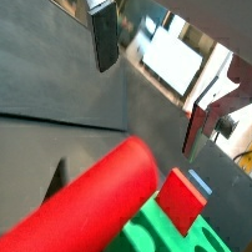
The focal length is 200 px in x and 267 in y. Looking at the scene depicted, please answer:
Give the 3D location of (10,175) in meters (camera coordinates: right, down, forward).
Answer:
(-0.147, 0.048, 0.253)

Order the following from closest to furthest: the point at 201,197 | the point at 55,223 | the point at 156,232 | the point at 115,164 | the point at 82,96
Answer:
the point at 55,223 → the point at 115,164 → the point at 156,232 → the point at 201,197 → the point at 82,96

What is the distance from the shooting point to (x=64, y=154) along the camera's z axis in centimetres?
35.6

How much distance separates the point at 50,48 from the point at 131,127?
30.9cm

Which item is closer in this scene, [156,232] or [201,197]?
[156,232]

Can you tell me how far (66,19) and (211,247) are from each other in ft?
1.570

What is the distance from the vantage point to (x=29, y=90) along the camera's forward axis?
14.38 inches

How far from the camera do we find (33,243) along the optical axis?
12.3 cm

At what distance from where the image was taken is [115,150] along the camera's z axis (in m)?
0.182

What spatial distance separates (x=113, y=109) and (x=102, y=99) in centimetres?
4.7

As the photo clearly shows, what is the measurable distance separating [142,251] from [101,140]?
0.294m

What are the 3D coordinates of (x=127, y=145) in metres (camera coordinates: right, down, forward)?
(0.002, 0.014, 0.181)

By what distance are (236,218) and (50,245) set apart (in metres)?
0.503

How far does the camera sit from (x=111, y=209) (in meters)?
0.149

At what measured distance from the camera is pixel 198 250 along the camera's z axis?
11.95 inches

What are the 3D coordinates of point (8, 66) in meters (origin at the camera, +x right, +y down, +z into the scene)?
(-0.198, -0.074, 0.339)

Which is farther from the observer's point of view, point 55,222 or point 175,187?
point 175,187

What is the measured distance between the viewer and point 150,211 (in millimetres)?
286

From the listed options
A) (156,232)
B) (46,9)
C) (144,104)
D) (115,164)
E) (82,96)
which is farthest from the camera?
(144,104)

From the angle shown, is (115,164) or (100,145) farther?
(100,145)

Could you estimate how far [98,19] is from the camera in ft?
0.468

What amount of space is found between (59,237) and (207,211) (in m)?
0.479

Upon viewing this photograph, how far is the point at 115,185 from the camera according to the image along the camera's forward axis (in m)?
0.155
